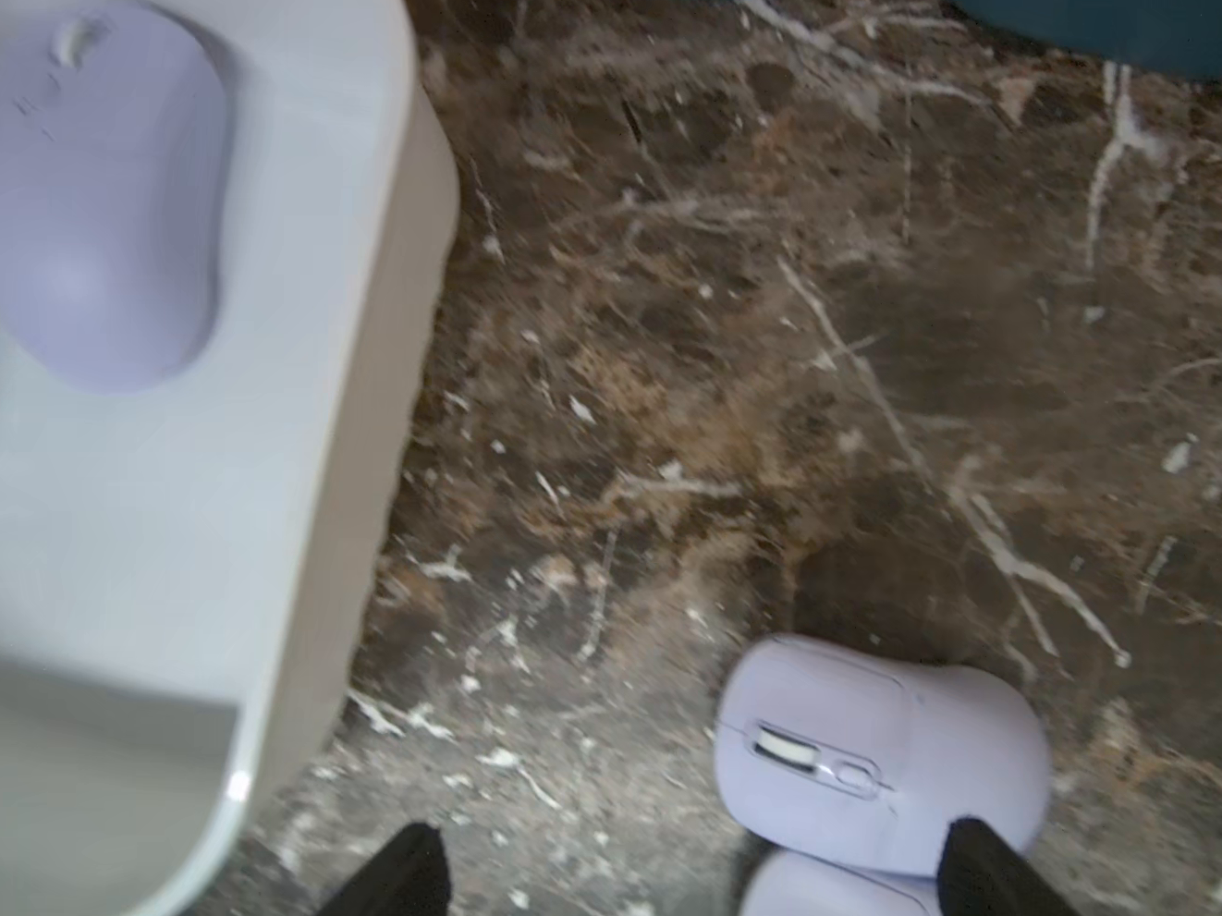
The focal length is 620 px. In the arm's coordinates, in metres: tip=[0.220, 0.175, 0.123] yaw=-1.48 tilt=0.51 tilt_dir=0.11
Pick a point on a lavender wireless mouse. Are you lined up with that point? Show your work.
Lavender wireless mouse: pixel (867, 748)
Where the gripper would land: (700, 680)
Error right in the picture ≈ 0.047 m
Error up in the picture ≈ -0.010 m
Picture right, in the arm's axes = (cos(yaw), sin(yaw)) = (cos(-1.48), sin(-1.48)) = (0.091, -0.996)
Picture up, in the arm's axes = (-sin(yaw), cos(yaw)) = (0.996, 0.091)
Move = error right * picture right + error up * picture up = 0.047 * (0.091, -0.996) + (-0.010) * (0.996, 0.091) = (-0.006, -0.048) m
Goal = tip + move = (0.220, 0.175) + (-0.006, -0.048) = (0.214, 0.127) m
Distance to move = sqrt((-0.006)^2 + (-0.048)^2) = 0.048 m
Lined up (within 0.02 m)? 0.048 >= 0.02, so no
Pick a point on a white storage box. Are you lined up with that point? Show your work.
White storage box: pixel (91, 570)
Where the gripper would land: (700, 680)
Error right in the picture ≈ -0.204 m
Error up in the picture ≈ 0.033 m
Picture right, in the arm's axes = (cos(yaw), sin(yaw)) = (cos(-1.48), sin(-1.48)) = (0.091, -0.996)
Picture up, in the arm's axes = (-sin(yaw), cos(yaw)) = (0.996, 0.091)
Move = error right * picture right + error up * picture up = -0.204 * (0.091, -0.996) + 0.033 * (0.996, 0.091) = (0.014, 0.206) m
Goal = tip + move = (0.220, 0.175) + (0.014, 0.206) = (0.234, 0.381) m
Distance to move = sqrt(0.014^2 + 0.206^2) = 0.206 m
Lined up (within 0.02 m)? 0.206 >= 0.02, so no
